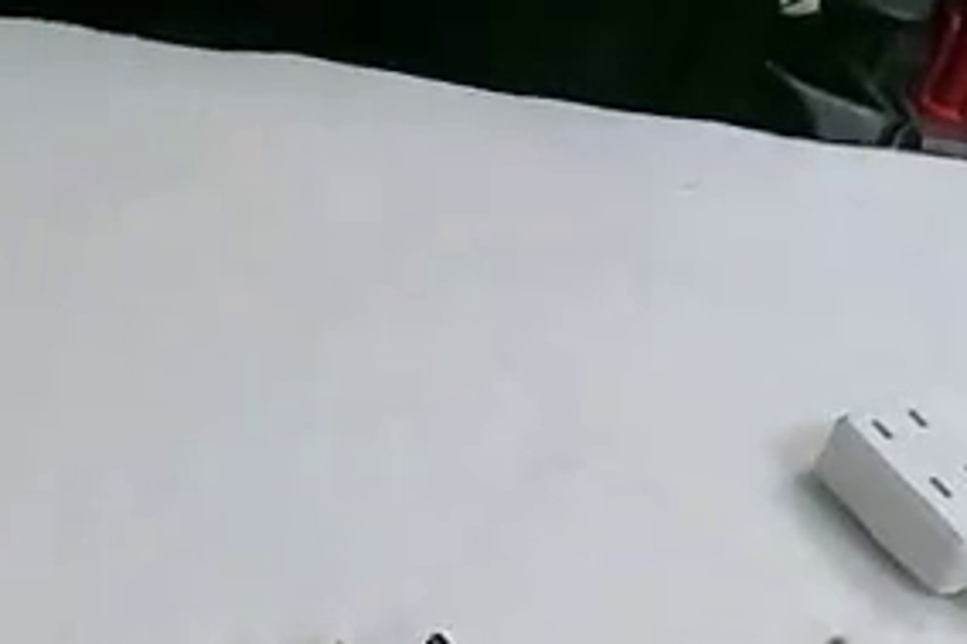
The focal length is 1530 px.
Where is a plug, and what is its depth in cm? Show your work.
Pixel: (893, 468)
Edge pixels: (876, 540), (965, 450)
Size in pixels = sqrt((965 - 876)^2 + (540 - 450)^2) = 127 px
Physical size: about 3.2 cm
Distance = focal length * physical size / size in pixels = 1530 * 3.2 / 127 = 38.6 cm
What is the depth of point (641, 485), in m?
0.38
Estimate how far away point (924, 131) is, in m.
2.00
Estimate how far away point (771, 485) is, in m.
0.39
